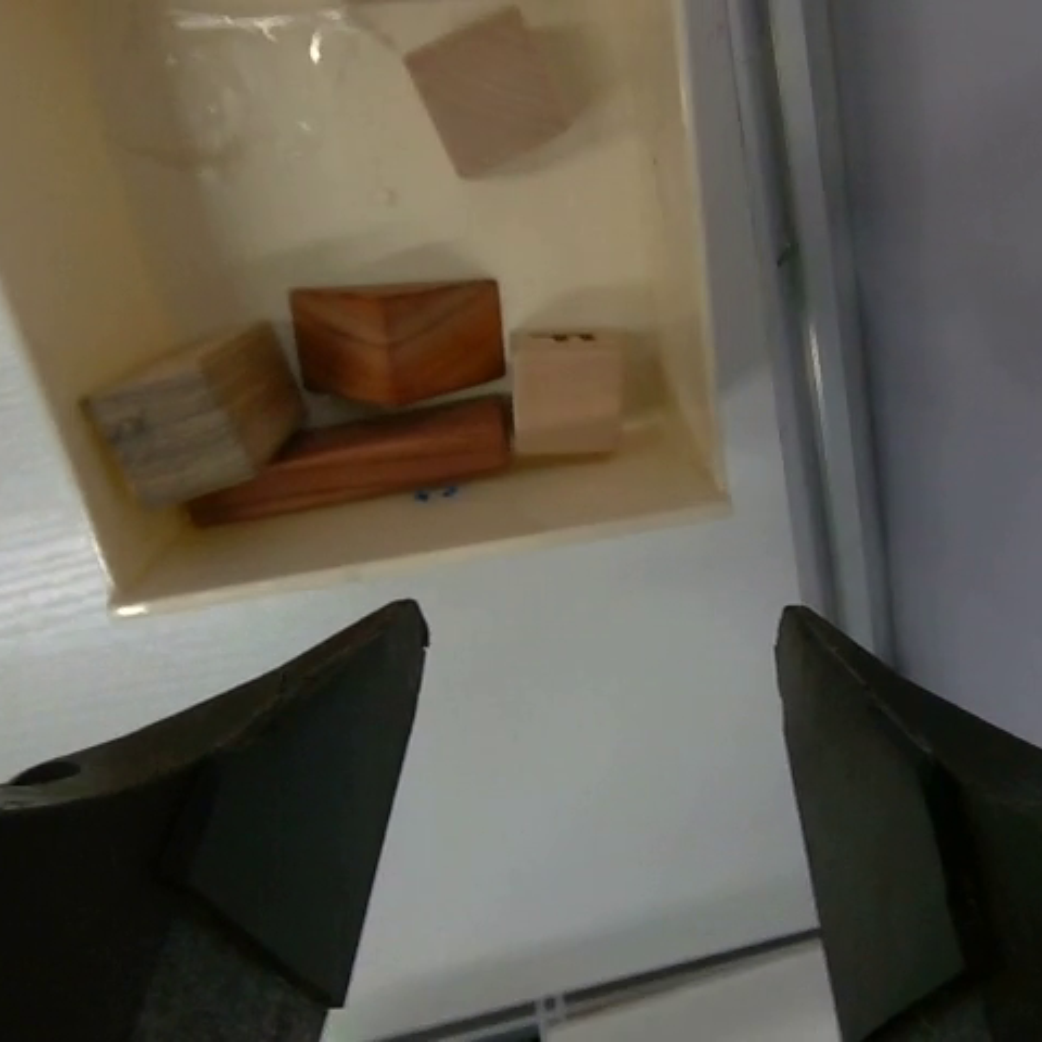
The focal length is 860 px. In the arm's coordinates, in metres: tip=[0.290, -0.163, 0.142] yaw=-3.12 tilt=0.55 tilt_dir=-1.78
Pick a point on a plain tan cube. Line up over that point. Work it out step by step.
Plain tan cube: at (569, 374)
Spot straight below the gripper: (571, 496)
Gap right in the picture: about 0.003 m
Gap up in the picture: about 0.025 m
Picture right, in the arm's axes = (cos(yaw), sin(yaw)) = (cos(-3.12), sin(-3.12)) = (-1.000, -0.022)
Picture up, in the arm's axes = (-sin(yaw), cos(yaw)) = (0.022, -1.000)
Move = gap right * picture right + gap up * picture up = 0.003 * (-1.000, -0.022) + 0.025 * (0.022, -1.000) = (-0.002, -0.025) m
Target = tip + move = (0.290, -0.163) + (-0.002, -0.025) = (0.288, -0.188) m
Distance to move = sqrt((-0.002)^2 + (-0.025)^2) = 0.025 m
Lined up to begin with (within 0.02 m)? 0.025 >= 0.02, so no
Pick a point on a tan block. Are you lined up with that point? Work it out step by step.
Tan block: at (192, 424)
Spot straight below the gripper: (571, 496)
Gap right in the picture: about -0.088 m
Gap up in the picture: about 0.022 m
Picture right, in the arm's axes = (cos(yaw), sin(yaw)) = (cos(-3.12), sin(-3.12)) = (-1.000, -0.022)
Picture up, in the arm's axes = (-sin(yaw), cos(yaw)) = (0.022, -1.000)
Move = gap right * picture right + gap up * picture up = -0.088 * (-1.000, -0.022) + 0.022 * (0.022, -1.000) = (0.088, -0.020) m
Target = tip + move = (0.290, -0.163) + (0.088, -0.020) = (0.378, -0.183) m
Distance to move = sqrt(0.088^2 + (-0.020)^2) = 0.090 m
Lined up (within 0.02 m)? 0.090 >= 0.02, so no
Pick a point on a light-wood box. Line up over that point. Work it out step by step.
Light-wood box: at (155, 205)
Spot straight below the gripper: (571, 496)
Gap right in the picture: about -0.110 m
Gap up in the picture: about 0.070 m
Picture right, in the arm's axes = (cos(yaw), sin(yaw)) = (cos(-3.12), sin(-3.12)) = (-1.000, -0.022)
Picture up, in the arm's axes = (-sin(yaw), cos(yaw)) = (0.022, -1.000)
Move = gap right * picture right + gap up * picture up = -0.110 * (-1.000, -0.022) + 0.070 * (0.022, -1.000) = (0.112, -0.068) m
Target = tip + move = (0.290, -0.163) + (0.112, -0.068) = (0.402, -0.231) m
Distance to move = sqrt(0.112^2 + (-0.068)^2) = 0.131 m
Lined up to begin with (within 0.02 m)? 0.131 >= 0.02, so no
